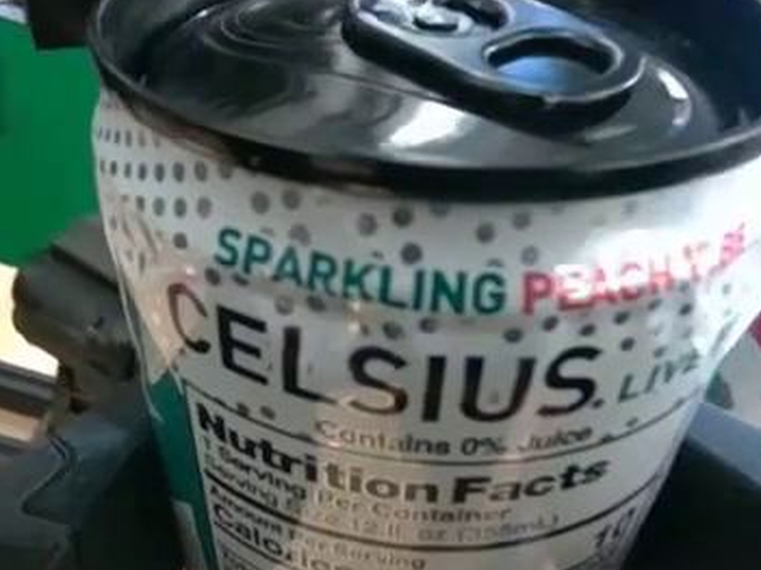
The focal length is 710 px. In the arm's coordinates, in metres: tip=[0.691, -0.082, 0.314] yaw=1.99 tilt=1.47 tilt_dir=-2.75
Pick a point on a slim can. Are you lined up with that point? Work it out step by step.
Slim can: at (452, 360)
Going straight down, the gripper lands at: (407, 383)
Error right in the image ≈ -0.014 m, ignoring height (the point only appears right of the landing spot because of the viewpoint)
Error up in the image ≈ -0.047 m, ignoring height (the point only appears above the landing spot because of the viewpoint)
Image right, in the arm's axes = (cos(yaw), sin(yaw)) = (cos(1.99), sin(1.99)) = (-0.407, 0.913)
Image up, in the arm's axes = (-sin(yaw), cos(yaw)) = (-0.913, -0.407)
Move = error right * image right + error up * image up = -0.014 * (-0.407, 0.913) + (-0.047) * (-0.913, -0.407) = (0.049, 0.006) m
Goal = tip + move = (0.691, -0.082) + (0.049, 0.006) = (0.740, -0.076) m
Distance to move = sqrt(0.049^2 + 0.006^2) = 0.049 m
Lined up (within 0.02 m)? 0.049 >= 0.02, so no
